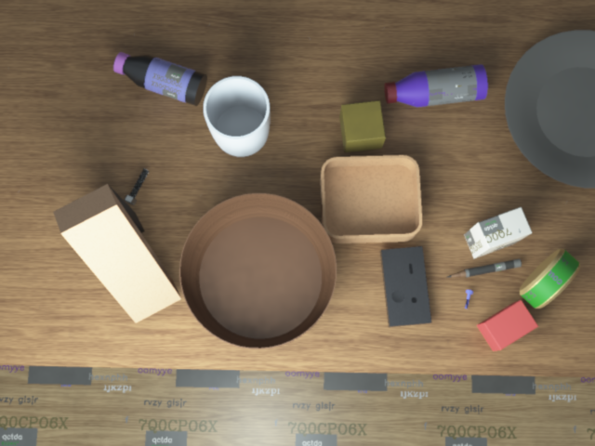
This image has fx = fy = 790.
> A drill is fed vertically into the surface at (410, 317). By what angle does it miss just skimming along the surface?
90°
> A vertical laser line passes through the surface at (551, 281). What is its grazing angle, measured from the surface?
72°
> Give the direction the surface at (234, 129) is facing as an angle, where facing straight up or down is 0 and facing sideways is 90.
0°
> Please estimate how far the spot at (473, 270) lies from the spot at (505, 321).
3 inches
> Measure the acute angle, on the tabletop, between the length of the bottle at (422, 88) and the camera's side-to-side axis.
7°
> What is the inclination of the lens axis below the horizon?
79°
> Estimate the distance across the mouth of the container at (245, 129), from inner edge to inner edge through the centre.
3 inches
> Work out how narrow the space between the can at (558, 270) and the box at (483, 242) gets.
2 inches
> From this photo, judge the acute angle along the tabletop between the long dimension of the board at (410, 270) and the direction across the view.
85°
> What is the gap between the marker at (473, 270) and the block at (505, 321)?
2 inches
